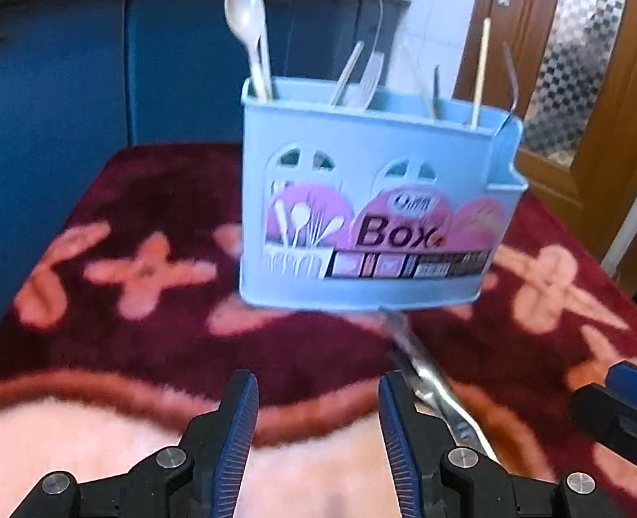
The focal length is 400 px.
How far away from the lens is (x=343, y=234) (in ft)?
0.79

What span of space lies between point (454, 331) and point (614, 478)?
0.518 ft

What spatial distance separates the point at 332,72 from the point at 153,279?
1053mm

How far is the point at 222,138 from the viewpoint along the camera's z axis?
0.85 metres

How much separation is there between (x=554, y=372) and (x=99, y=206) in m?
0.42

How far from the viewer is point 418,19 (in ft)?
4.46

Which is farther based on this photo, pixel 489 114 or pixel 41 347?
pixel 489 114

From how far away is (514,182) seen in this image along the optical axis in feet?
0.85

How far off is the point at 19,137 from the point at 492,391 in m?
0.62

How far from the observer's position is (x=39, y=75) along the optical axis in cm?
40.9

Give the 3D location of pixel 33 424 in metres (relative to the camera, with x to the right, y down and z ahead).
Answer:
(-0.154, 0.086, 0.160)

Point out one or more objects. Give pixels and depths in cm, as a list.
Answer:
- wooden door (581,31): 106.0 cm
- light blue utensil box (375,211): 22.8 cm
- white spoon (247,24): 23.6 cm

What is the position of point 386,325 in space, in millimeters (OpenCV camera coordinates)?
(46, 45, 265)

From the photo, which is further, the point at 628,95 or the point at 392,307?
the point at 628,95

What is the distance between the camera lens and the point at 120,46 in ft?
1.67

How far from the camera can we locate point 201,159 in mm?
444

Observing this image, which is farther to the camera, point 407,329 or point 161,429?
point 407,329

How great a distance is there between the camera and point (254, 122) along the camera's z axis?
0.20 m
